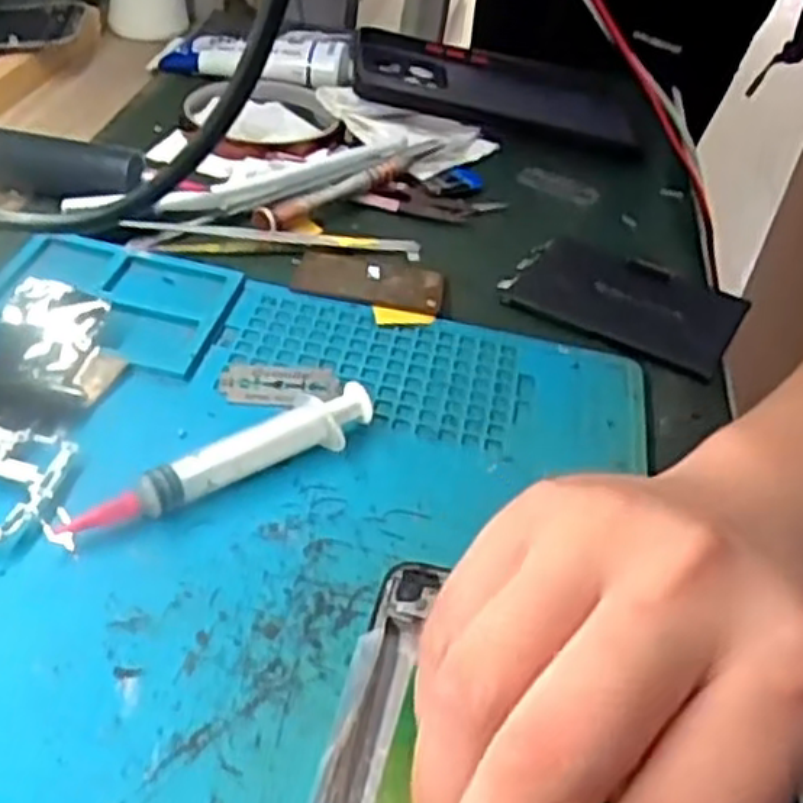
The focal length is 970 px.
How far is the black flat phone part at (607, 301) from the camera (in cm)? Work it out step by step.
Edge pixels: (520, 261), (729, 344)
True span: about 9.4 cm
Span in the image = sqrt((729 - 520)^2 + (344 - 261)^2) = 225 px
Depth = focal length * true span / span in the image = 970 * 9.4 / 225 = 40.5 cm
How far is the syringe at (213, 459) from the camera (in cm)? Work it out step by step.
Edge pixels: (53, 530), (374, 407)
True span: about 10.6 cm
Span in the image = sqrt((374 - 53)^2 + (530 - 407)^2) = 344 px
Depth = focal length * true span / span in the image = 970 * 10.6 / 344 = 29.9 cm
